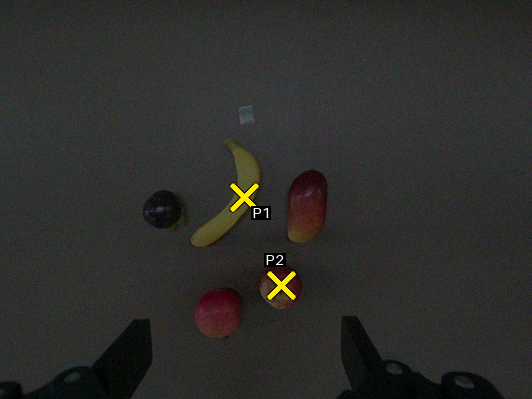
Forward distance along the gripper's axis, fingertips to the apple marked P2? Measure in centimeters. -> 34.3
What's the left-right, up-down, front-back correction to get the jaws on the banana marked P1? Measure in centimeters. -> left 3.0, then up 4.0, then forward 36.3
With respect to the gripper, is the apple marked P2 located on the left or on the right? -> right
